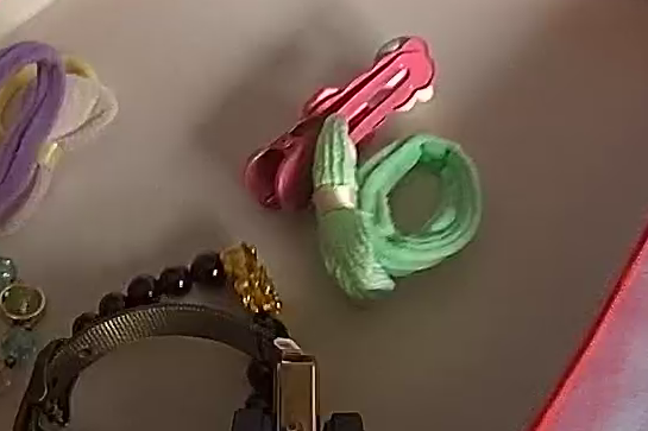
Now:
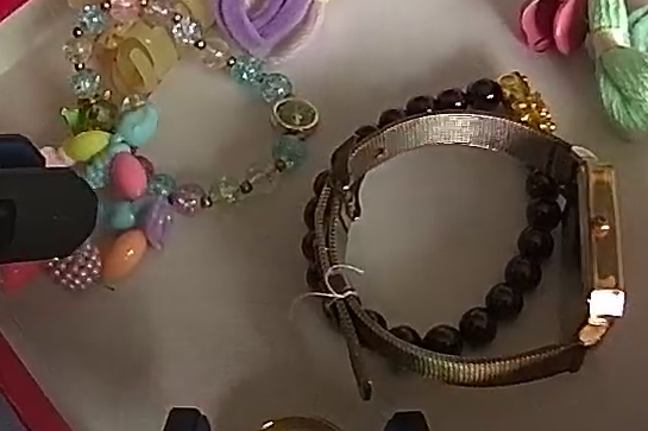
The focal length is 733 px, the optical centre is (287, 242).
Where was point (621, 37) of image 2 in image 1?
[346, 194]
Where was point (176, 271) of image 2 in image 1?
out of view
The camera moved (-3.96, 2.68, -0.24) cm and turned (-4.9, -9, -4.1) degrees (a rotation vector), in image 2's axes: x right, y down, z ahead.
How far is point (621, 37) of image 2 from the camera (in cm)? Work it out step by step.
In image 1: (346, 194)
Lens distortion: too large to triangulate
Estimated depth ≈ 15.2 cm
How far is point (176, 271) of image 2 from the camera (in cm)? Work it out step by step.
In image 1: out of view, so can't triangulate
Estimated depth ≈ 16.1 cm
